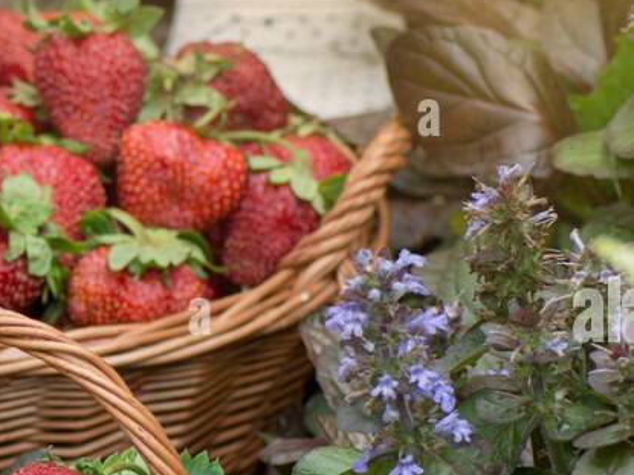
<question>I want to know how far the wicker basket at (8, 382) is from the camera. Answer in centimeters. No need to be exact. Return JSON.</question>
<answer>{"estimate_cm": 111}</answer>
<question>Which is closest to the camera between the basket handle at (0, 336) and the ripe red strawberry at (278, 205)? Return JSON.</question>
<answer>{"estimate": "basket handle"}</answer>
